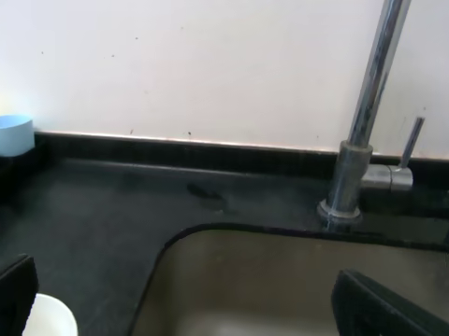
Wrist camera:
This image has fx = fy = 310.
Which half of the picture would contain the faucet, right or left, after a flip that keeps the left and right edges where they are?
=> right
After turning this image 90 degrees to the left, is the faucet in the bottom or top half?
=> top
